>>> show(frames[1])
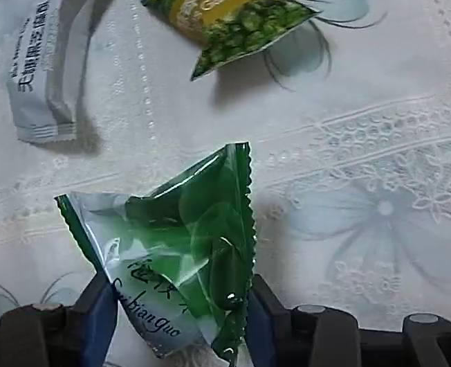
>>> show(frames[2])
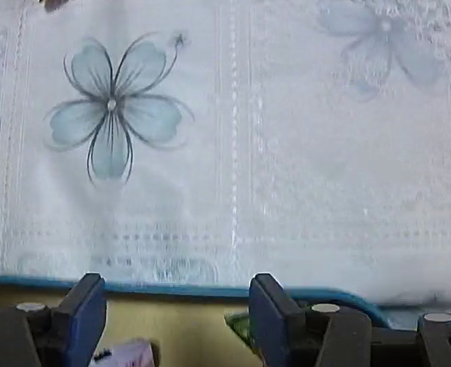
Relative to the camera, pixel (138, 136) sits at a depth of twenty-six centimetres.
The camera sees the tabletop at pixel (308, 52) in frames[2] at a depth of twenty-six centimetres.
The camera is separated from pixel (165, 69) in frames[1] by twenty-one centimetres.
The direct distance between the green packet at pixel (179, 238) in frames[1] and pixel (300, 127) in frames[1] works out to eight centimetres.
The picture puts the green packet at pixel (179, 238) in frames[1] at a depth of fourteen centimetres.
